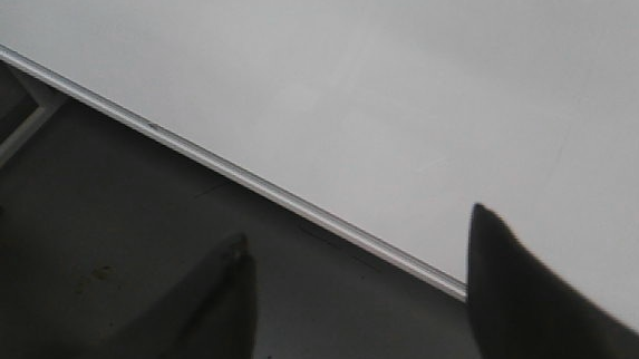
In this image, the whiteboard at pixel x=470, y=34 sits on the gripper's right.
The axial distance from the jaws to the whiteboard is 0.293 metres.
